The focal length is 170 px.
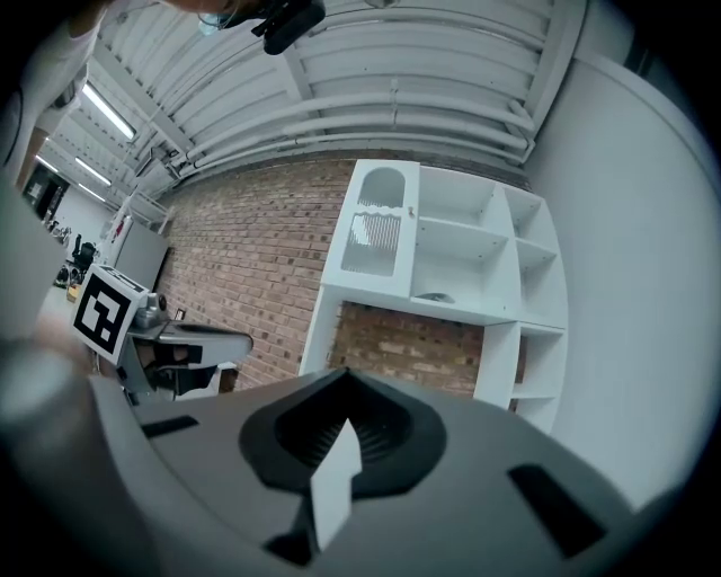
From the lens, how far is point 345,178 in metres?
1.120

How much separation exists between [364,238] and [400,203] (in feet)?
0.711

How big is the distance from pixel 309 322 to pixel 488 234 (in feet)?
3.044

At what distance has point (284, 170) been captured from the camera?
1266mm

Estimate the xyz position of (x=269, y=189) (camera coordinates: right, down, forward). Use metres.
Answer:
(-0.709, -0.803, 1.218)

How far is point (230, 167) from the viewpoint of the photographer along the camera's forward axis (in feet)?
4.898

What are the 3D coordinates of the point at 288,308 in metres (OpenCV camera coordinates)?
(-0.373, 0.123, 0.919)

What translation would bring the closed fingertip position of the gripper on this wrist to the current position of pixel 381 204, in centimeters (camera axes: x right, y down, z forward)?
(11.5, -39.0, 54.9)

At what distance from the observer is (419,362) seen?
74.1cm

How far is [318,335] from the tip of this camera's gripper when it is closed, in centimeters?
53.1

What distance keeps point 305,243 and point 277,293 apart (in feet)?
1.134

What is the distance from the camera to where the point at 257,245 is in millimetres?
1075

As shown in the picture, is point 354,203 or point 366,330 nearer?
point 354,203

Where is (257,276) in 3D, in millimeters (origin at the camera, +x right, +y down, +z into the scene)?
(-629, -63, 1007)

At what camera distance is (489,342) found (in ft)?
1.963

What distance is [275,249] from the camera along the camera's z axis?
1.039m

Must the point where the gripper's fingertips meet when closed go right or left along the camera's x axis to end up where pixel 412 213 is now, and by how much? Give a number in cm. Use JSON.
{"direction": "right", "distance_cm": 22.4}

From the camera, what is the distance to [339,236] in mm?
620

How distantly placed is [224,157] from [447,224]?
222.1cm

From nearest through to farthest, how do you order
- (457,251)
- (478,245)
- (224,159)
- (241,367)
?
(478,245) → (457,251) → (241,367) → (224,159)

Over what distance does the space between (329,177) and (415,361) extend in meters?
1.332

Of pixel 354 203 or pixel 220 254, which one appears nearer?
pixel 354 203

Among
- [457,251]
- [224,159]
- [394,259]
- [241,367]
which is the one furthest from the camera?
[224,159]

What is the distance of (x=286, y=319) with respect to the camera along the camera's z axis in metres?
0.903

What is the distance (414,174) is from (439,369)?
0.905 meters

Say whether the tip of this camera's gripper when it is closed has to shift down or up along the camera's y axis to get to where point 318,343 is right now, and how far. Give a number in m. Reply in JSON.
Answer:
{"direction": "down", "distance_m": 0.160}
